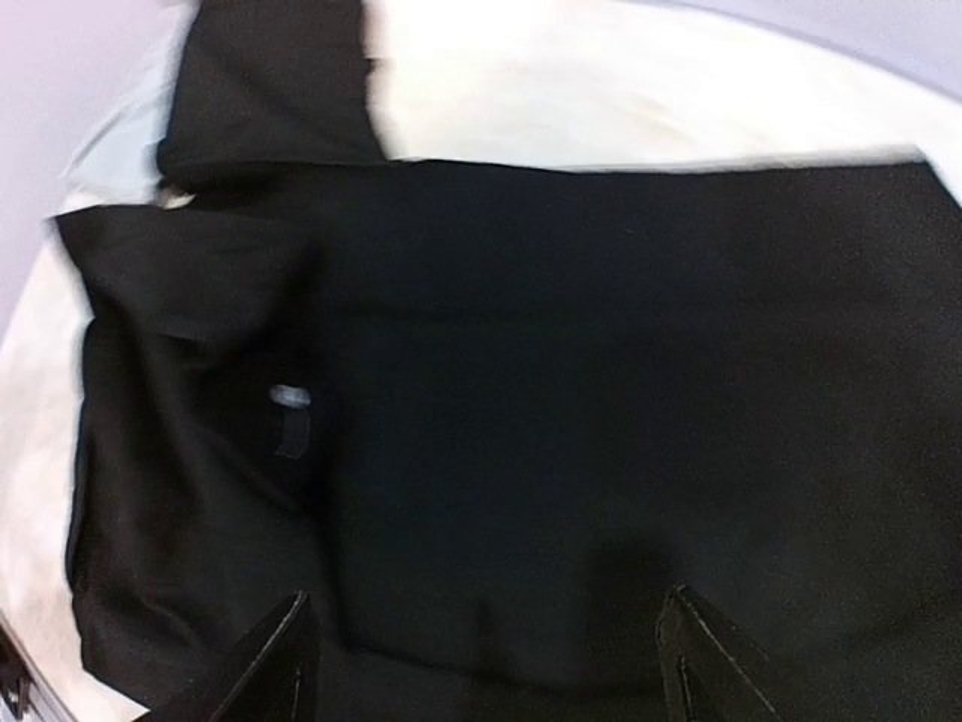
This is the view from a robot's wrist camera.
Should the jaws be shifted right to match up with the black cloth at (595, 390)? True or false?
True

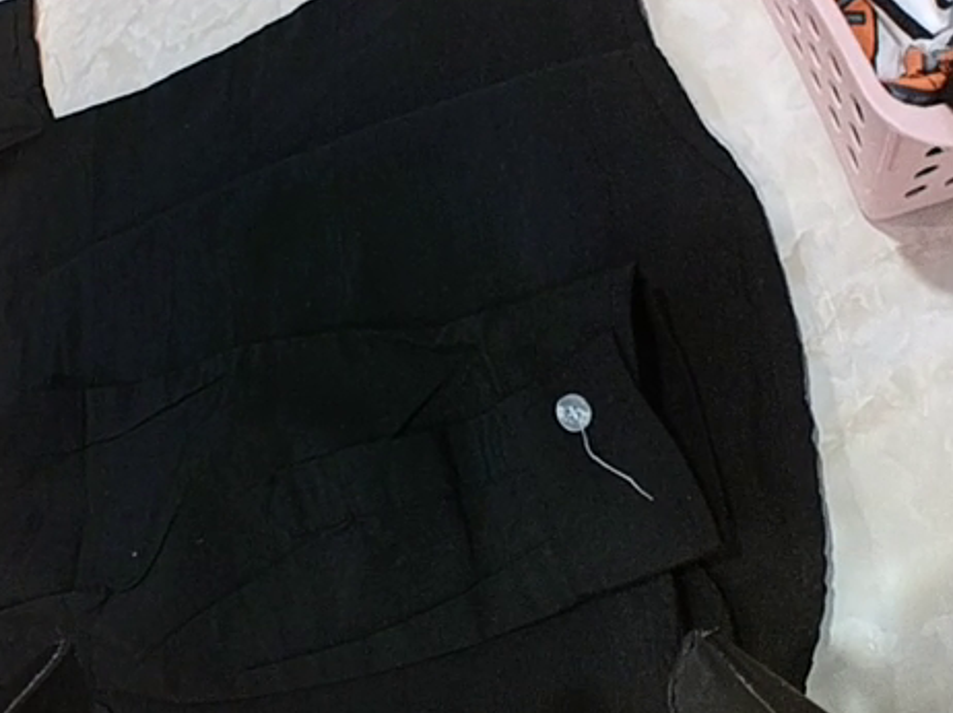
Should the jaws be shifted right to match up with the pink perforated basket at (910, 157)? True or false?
True

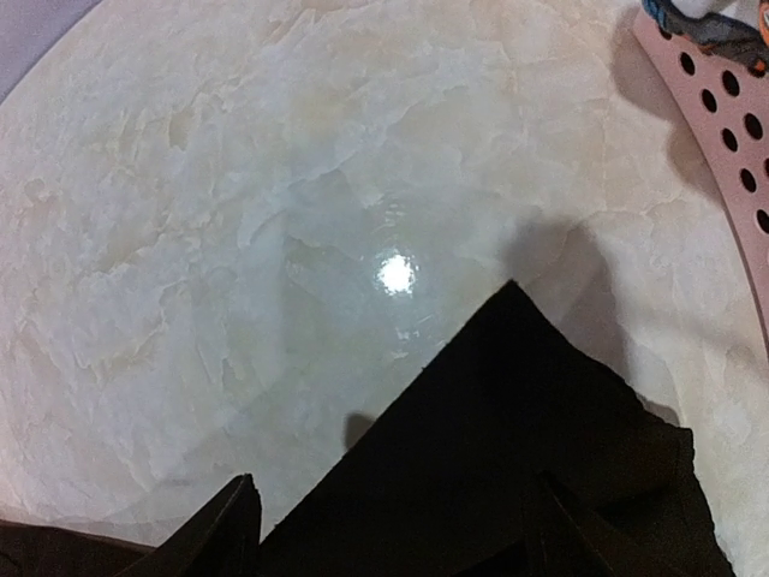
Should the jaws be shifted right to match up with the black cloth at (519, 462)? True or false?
True

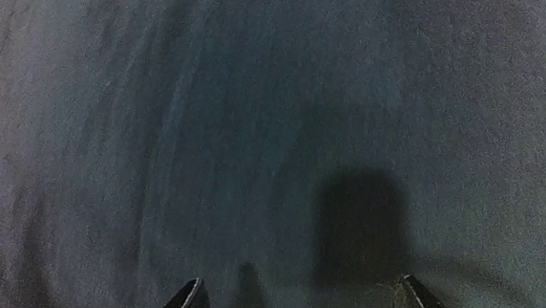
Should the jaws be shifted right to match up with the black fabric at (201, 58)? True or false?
False

